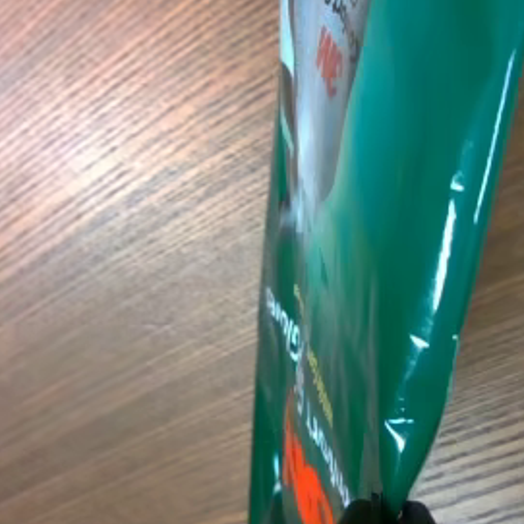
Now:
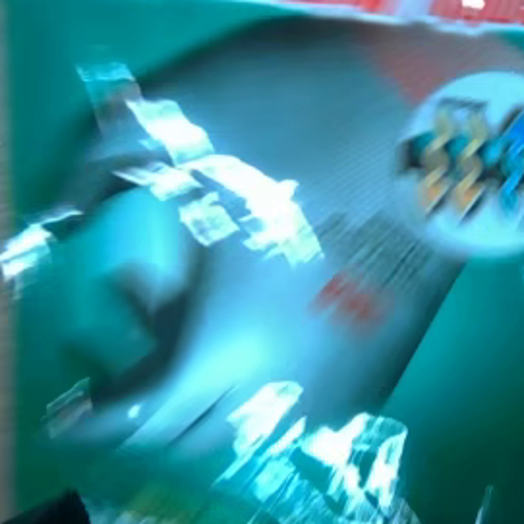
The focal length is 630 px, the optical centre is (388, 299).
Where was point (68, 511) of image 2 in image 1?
on the gripper
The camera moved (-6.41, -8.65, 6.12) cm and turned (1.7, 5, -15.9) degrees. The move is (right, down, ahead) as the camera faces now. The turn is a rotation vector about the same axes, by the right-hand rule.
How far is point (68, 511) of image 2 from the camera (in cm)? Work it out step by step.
In image 1: it moves with the camera, so can't triangulate
Estimated depth ≈ 9.0 cm
